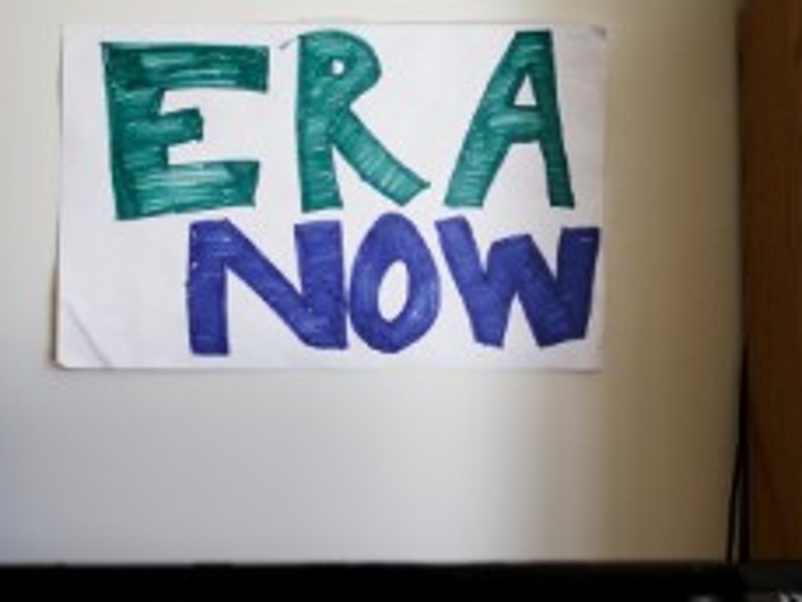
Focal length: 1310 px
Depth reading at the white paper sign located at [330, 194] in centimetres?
130
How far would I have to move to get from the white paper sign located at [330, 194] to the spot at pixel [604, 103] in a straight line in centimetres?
29
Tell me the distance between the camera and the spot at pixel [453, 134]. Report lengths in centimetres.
131
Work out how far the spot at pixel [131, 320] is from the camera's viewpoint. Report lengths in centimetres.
131
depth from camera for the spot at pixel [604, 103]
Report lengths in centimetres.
132
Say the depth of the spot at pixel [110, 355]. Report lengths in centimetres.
131
